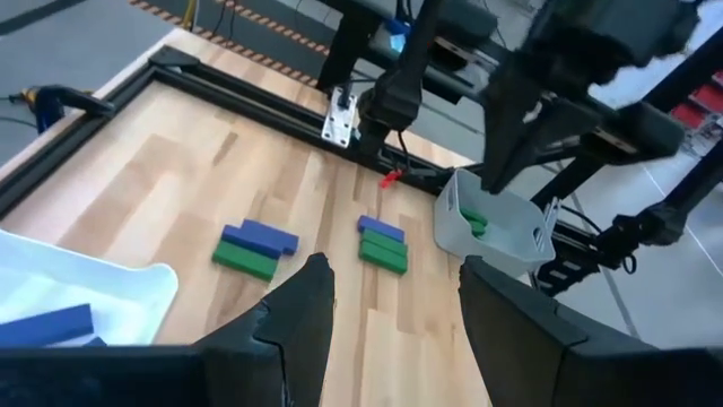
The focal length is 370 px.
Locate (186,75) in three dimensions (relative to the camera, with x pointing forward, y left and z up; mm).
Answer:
(596, 292, 216)

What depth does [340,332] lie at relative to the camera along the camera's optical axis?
1.456ft

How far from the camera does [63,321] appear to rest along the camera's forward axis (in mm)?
316

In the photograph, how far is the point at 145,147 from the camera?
0.492 m

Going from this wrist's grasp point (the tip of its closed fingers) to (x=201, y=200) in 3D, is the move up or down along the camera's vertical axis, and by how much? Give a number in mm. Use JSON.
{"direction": "up", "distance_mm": 27}

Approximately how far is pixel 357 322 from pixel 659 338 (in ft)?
8.519

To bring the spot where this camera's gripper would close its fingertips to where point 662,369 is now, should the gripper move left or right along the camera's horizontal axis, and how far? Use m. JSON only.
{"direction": "right", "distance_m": 0.024}

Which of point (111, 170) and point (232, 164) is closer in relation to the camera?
point (111, 170)

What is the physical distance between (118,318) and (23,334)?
0.066 metres

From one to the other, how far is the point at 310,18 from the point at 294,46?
58.5 centimetres

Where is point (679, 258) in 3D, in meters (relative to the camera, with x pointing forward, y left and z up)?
(3.028, -2.634, -0.430)

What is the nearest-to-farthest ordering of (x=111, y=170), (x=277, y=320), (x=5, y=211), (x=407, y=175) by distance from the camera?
(x=277, y=320) → (x=5, y=211) → (x=111, y=170) → (x=407, y=175)

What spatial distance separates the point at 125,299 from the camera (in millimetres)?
357

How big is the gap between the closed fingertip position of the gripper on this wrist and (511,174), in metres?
0.180

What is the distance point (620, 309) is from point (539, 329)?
110.31 inches

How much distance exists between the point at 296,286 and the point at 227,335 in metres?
0.023

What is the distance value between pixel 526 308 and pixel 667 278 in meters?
3.512

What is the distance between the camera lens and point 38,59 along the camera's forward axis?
157.4cm

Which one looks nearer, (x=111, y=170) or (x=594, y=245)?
(x=111, y=170)

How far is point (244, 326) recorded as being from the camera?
64 millimetres

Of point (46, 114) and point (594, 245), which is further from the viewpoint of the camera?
point (594, 245)

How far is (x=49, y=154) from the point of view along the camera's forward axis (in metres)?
0.409

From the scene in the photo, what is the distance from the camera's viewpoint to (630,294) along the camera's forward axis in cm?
239.6

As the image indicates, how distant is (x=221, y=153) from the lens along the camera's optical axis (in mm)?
545

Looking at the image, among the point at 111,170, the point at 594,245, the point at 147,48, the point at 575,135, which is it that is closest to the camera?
the point at 575,135

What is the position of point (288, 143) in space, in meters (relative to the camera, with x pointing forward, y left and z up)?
(0.626, 0.130, 0.109)

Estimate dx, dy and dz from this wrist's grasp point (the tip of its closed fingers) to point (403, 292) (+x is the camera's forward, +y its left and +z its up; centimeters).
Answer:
(41.7, -4.6, -10.4)
